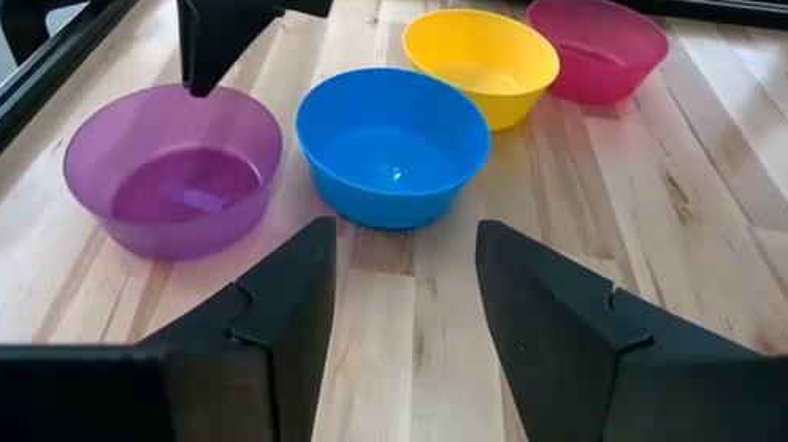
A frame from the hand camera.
how wide would u say the purple bowl at (173, 154) is
Use inches.
Answer:
5
closest to cam between the yellow bowl at (468, 46) and the blue bowl at (395, 138)?
Answer:
blue bowl
